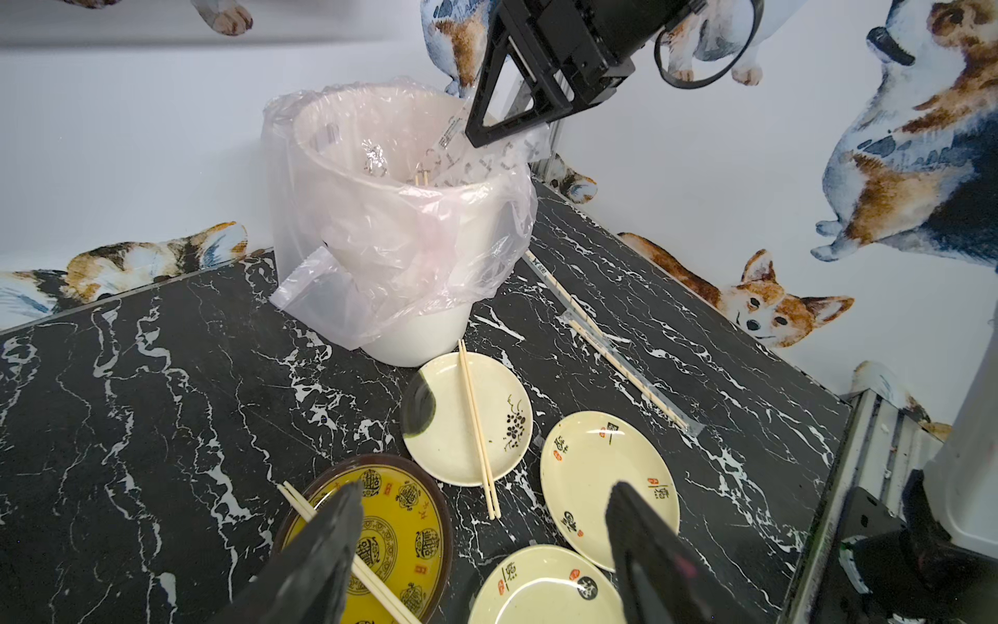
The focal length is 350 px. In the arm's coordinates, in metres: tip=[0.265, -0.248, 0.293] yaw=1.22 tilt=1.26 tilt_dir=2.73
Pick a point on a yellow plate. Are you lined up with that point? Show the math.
Yellow plate: pixel (411, 519)
Where the gripper would land if it went straight down: (428, 621)
Offset right in the image ≈ -0.024 m
Offset up in the image ≈ 0.068 m
Image right, in the arm's axes = (cos(yaw), sin(yaw)) = (cos(1.22), sin(1.22)) = (0.344, 0.939)
Image up, in the arm's axes = (-sin(yaw), cos(yaw)) = (-0.939, 0.344)
Move = offset right × image right + offset up × image up = -0.024 × (0.344, 0.939) + 0.068 × (-0.939, 0.344) = (-0.072, 0.001) m
Goal = tip + move = (0.265, -0.248) + (-0.072, 0.001) = (0.193, -0.247) m
Distance to move = √((-0.072)² + 0.001²) = 0.072 m
Lined up (within 0.02 m)? 0.072 ≥ 0.02, so no
